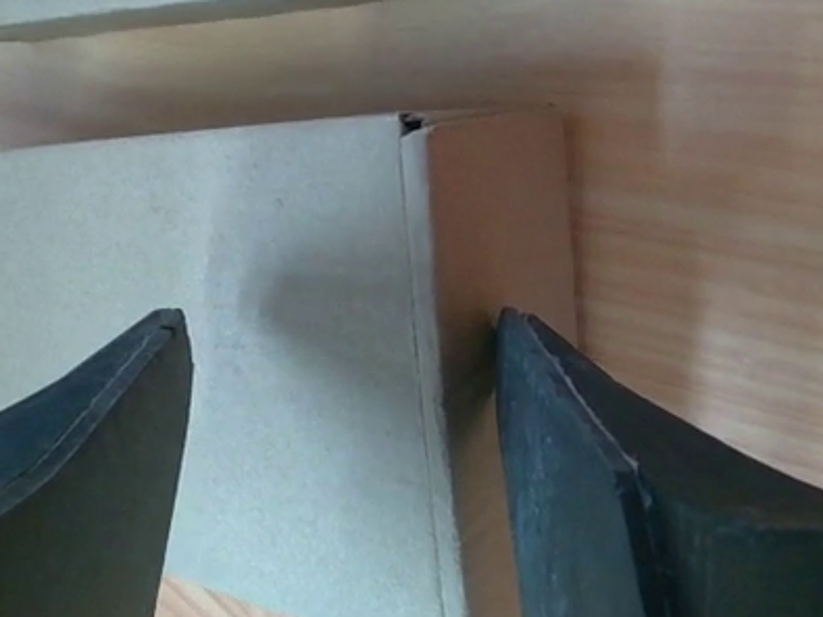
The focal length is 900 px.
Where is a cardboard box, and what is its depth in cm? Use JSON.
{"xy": [342, 240], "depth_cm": 14.4}
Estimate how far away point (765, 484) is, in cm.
7.8
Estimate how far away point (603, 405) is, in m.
0.100
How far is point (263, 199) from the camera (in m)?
0.152
